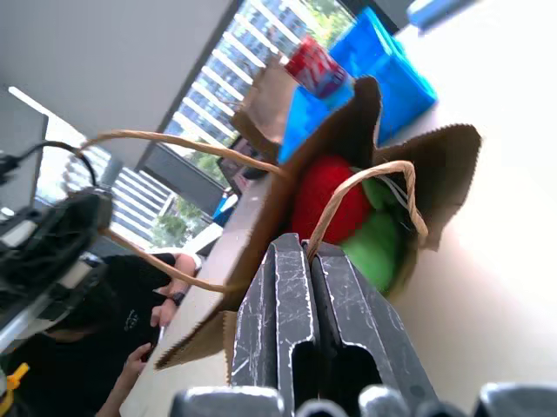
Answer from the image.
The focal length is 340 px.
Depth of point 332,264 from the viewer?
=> approximately 75 millimetres
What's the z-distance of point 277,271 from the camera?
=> approximately 72 millimetres
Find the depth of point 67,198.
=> approximately 190 millimetres
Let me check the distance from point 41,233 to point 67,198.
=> approximately 24 millimetres
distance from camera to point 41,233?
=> approximately 189 millimetres
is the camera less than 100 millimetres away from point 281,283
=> yes
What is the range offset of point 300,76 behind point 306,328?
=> approximately 451 millimetres
